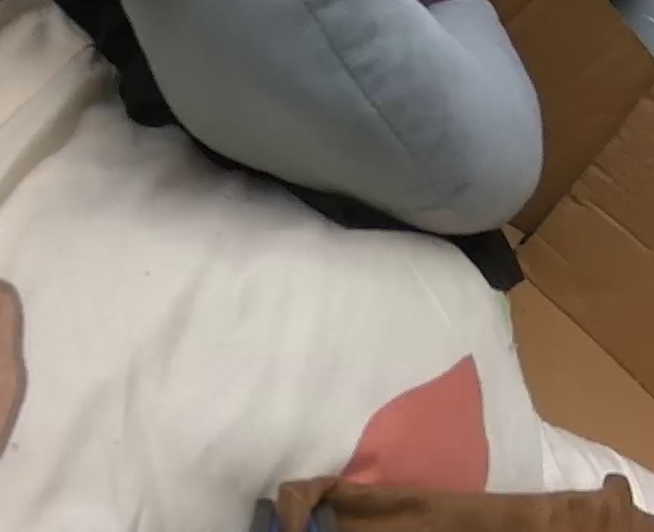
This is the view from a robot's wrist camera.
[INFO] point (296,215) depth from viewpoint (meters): 0.203
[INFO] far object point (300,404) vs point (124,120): point (124,120)
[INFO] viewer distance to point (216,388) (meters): 0.152
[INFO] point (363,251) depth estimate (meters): 0.203
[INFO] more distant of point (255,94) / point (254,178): point (254,178)
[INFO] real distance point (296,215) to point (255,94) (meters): 0.050
